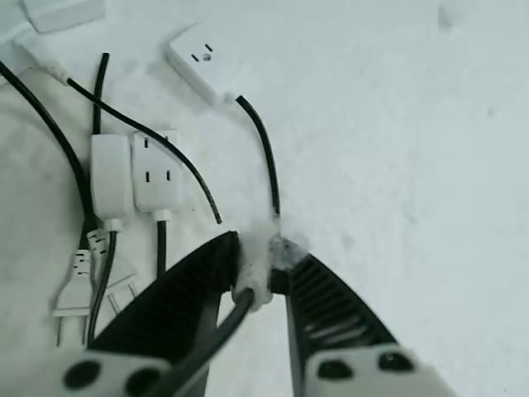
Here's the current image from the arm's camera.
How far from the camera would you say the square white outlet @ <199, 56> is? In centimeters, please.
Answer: Around 25.0 centimeters.
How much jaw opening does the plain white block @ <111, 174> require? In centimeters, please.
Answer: Maybe 2.2 centimeters.
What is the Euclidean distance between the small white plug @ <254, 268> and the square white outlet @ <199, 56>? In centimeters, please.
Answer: They're about 17.7 centimeters apart.
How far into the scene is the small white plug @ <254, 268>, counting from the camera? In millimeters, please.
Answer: The depth is 120 millimeters.
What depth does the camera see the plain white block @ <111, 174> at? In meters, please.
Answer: Maybe 0.216 meters.
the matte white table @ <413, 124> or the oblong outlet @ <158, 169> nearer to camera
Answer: That would be the oblong outlet.
